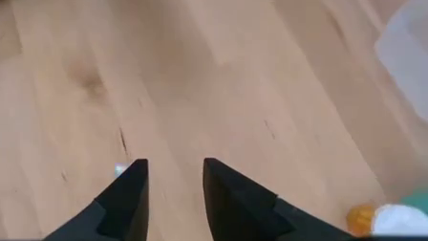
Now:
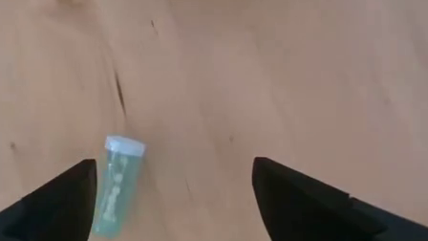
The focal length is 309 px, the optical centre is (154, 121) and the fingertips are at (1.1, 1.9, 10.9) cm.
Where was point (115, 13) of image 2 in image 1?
[119, 98]
